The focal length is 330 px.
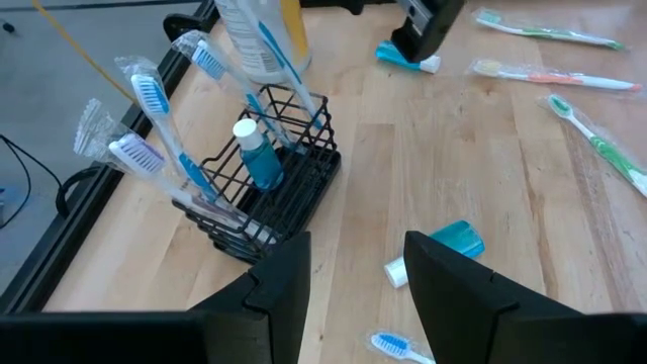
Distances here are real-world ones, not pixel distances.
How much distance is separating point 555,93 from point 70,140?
7.281 feet

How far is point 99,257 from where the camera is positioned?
36.4 cm

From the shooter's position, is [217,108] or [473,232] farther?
[217,108]

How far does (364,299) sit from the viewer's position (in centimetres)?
29.8

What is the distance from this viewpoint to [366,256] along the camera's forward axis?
320 mm

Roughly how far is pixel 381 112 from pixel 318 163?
117 millimetres

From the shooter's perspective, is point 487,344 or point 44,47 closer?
point 487,344

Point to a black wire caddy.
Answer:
[274,187]

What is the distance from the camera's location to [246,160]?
321 millimetres

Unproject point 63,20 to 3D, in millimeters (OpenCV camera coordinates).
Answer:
(-2122, -1328, 2614)

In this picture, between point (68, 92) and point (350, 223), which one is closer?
point (350, 223)

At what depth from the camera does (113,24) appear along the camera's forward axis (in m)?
2.46

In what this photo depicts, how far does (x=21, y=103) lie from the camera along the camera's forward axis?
2077 millimetres

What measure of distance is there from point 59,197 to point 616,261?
5.181 ft

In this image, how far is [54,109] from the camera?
1992 millimetres

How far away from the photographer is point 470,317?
6.7cm

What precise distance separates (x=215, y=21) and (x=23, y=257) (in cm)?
152.0

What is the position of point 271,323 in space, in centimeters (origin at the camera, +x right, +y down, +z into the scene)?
(-1.0, 2.5, 6.0)
